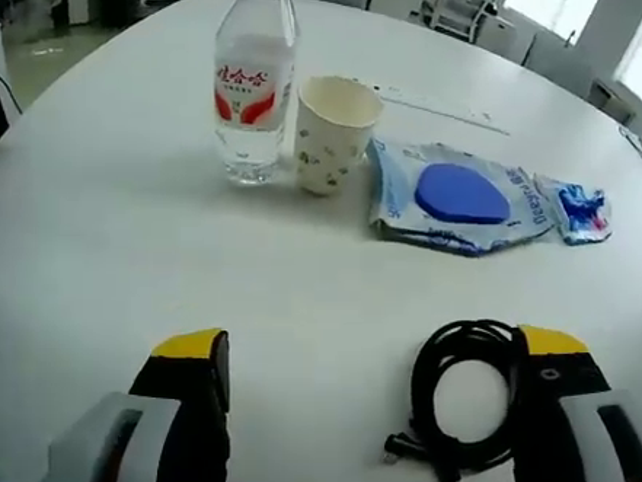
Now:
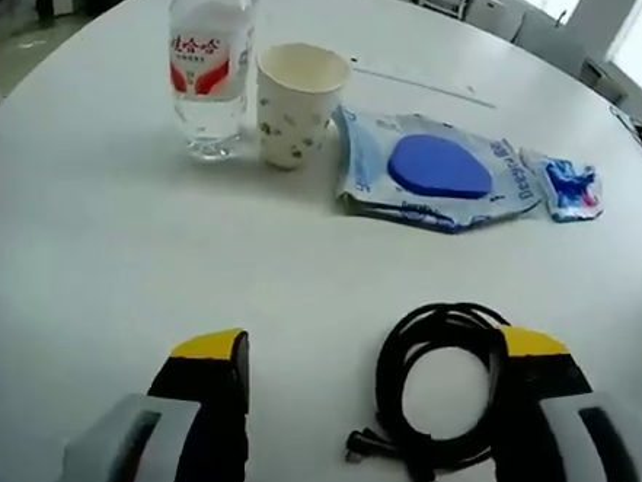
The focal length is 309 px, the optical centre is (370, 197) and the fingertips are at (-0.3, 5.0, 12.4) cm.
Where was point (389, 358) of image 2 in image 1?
[423, 368]
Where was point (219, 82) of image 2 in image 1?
[264, 113]
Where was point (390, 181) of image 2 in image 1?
[418, 208]
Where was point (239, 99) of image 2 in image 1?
[280, 129]
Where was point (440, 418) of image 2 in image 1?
[465, 424]
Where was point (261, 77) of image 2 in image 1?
[302, 110]
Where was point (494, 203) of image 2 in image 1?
[511, 228]
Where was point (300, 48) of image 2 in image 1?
[337, 82]
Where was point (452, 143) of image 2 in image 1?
[471, 171]
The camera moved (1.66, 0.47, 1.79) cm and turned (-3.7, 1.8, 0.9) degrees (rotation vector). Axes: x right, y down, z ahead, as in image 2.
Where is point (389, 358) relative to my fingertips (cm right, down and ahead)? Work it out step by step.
In image 1: (423, 368)
Lens distortion: too large to triangulate
Estimated depth ≈ 15.2 cm
Right of the camera ≈ 1.0 cm
Down from the camera ≈ 8.8 cm
From the fingertips = (right, down, depth) − fingertips = (1.0, 8.8, 15.2) − (-0.3, 5.0, 12.4) = (1.3, 3.8, 2.8) cm
Between the fingers? no
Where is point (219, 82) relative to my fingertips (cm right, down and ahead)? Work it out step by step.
In image 1: (264, 113)
Lens distortion: too large to triangulate
Estimated depth ≈ 16.3 cm
Right of the camera ≈ -9.2 cm
Down from the camera ≈ -7.1 cm
From the fingertips = (right, down, depth) − fingertips = (-9.2, -7.1, 16.3) − (-0.3, 5.0, 12.4) = (-8.9, -12.1, 3.9) cm
Between the fingers? no
